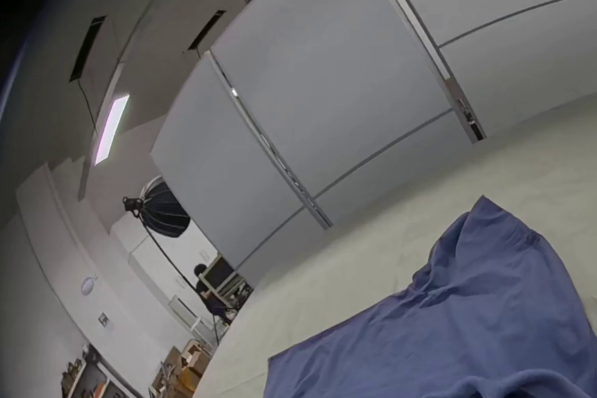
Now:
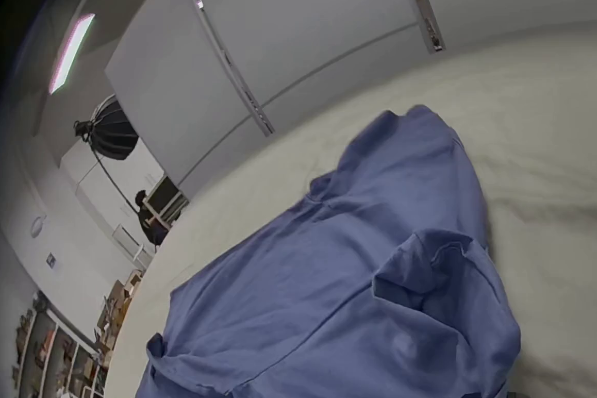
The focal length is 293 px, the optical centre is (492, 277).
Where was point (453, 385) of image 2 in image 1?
out of view
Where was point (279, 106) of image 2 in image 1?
[331, 200]
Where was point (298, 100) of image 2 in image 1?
[349, 192]
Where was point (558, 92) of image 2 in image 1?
out of view
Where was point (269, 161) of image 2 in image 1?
[338, 268]
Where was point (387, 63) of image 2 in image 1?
[430, 151]
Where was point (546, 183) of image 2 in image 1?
out of view
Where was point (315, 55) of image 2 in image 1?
[359, 148]
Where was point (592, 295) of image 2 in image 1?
out of view
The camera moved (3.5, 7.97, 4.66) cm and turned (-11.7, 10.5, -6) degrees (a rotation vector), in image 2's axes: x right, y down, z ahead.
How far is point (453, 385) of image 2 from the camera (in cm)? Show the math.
Match in image 1: out of view, so can't triangulate
Depth by eye ≈ 14.2 cm
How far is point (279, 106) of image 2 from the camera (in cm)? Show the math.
Match in image 1: (331, 200)
Lens distortion: too large to triangulate
Depth by eye ≈ 109.9 cm
